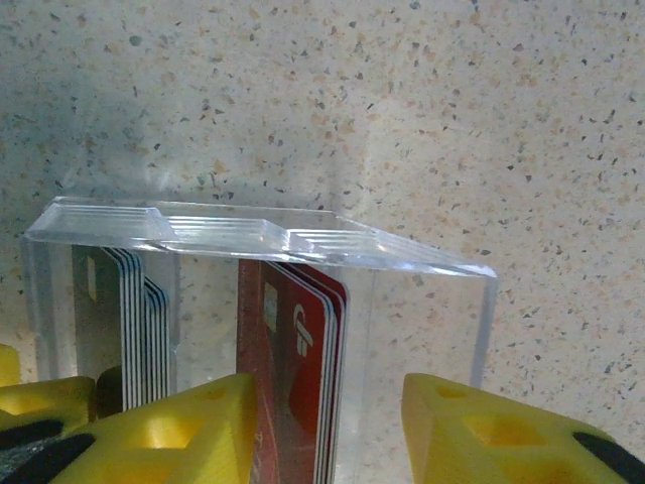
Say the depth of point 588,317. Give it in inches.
About 6.3 in
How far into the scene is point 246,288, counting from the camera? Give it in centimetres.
About 12.5 cm
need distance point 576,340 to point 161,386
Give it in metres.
About 0.160 m
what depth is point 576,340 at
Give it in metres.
About 0.162 m
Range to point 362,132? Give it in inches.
About 5.3 in
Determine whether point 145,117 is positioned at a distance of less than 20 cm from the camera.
Yes
